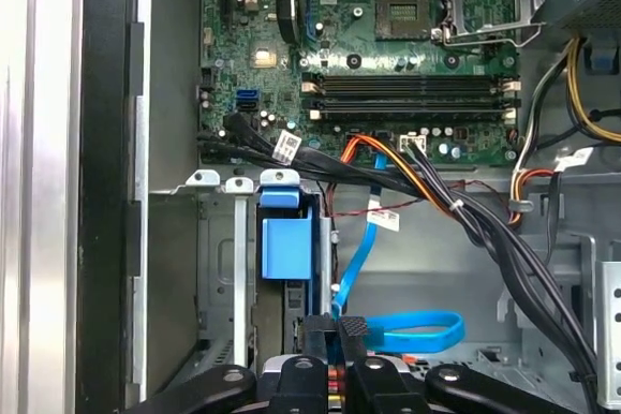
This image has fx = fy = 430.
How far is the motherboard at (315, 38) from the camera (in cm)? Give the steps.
True span: about 22.5 cm
Edges: (202, 38), (499, 38)
Apparent span = 499 - 202 = 297 px
Depth = focal length * true span / apparent span = 430 * 22.5 / 297 = 32.6 cm
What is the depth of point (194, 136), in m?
0.31
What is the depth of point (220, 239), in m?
0.34
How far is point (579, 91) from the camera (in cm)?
33.1
